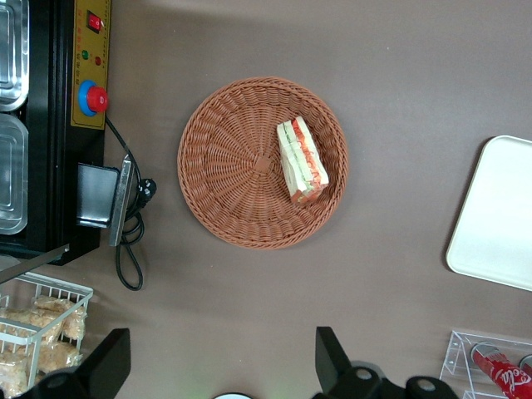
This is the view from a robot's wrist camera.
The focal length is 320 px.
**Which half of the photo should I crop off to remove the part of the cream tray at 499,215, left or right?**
right

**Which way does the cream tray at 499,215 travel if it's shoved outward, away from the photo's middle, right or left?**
right

